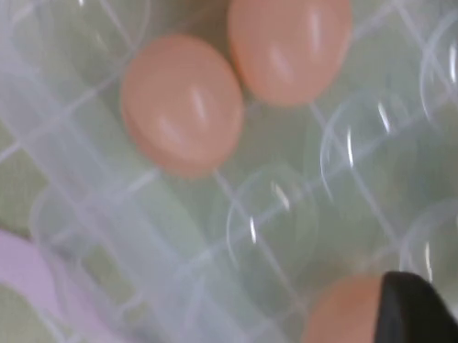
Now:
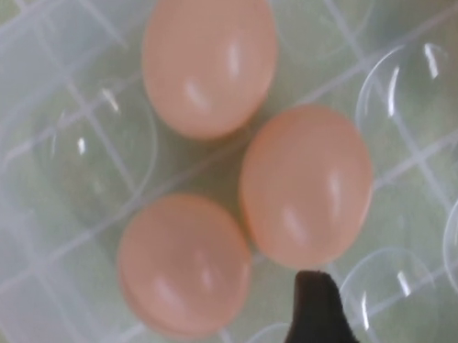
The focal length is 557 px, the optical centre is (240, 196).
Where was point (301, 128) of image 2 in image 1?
out of view
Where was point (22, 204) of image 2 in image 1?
[29, 64]
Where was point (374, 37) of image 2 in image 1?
out of view
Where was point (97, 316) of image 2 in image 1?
[107, 167]
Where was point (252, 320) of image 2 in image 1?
[247, 165]
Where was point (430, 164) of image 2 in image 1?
[410, 8]
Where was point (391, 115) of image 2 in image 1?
out of view
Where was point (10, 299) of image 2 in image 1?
[26, 156]
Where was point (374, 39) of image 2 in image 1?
out of view
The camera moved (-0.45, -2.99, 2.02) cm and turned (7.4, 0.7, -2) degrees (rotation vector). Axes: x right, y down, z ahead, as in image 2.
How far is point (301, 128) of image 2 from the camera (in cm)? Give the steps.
Match in image 1: out of view, so can't triangulate
Depth by eye ≈ 16.3 cm
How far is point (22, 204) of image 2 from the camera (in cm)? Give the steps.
Match in image 1: (29, 64)
Lens distortion: small
Corrected for the turn = (29, 64) rotated by (-7.4, -0.7, 2) degrees = (29, 130)
Shift in y = 130 - 204 = -74 px
Pixels from centre = 130 - 196 = -66 px
Depth = (focal length * move down - pixels from centre * move ahead) / shift = (557 * (-2.99) - (-66) * 2.02) / (-74) = (-1665.43 - (-133.32)) / (-74) = -1532.11 / (-74) = 20.7 cm
